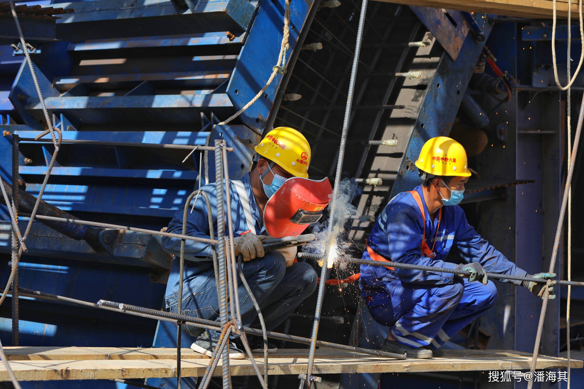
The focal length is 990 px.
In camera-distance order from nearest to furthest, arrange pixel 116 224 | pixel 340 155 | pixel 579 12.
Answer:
1. pixel 340 155
2. pixel 579 12
3. pixel 116 224

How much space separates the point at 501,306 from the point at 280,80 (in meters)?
4.85

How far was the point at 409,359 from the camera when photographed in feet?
20.8

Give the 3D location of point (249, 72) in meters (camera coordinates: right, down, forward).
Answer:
(-0.31, -0.90, 7.32)

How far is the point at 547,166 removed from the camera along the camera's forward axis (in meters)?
12.0

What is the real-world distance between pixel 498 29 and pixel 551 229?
96.7 inches

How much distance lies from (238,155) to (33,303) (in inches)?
103

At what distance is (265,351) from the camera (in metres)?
4.53

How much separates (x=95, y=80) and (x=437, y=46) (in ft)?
10.2

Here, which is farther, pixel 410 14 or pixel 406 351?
pixel 410 14

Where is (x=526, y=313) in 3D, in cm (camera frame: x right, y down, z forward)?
(273, 138, 1147)

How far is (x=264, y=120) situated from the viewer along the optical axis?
7.55 metres

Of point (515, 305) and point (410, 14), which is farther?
point (515, 305)

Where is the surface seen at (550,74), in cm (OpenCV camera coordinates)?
(302, -140, 1154)

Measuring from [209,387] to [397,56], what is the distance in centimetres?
368

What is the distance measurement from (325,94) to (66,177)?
270 centimetres

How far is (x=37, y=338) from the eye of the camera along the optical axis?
8.57 metres

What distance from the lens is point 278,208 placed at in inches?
226

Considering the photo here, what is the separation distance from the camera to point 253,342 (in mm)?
6145

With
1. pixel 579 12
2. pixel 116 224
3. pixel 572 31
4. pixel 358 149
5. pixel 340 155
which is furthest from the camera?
pixel 572 31

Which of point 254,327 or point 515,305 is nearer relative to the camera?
point 254,327

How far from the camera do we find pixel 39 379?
3666 millimetres

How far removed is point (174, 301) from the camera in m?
5.80
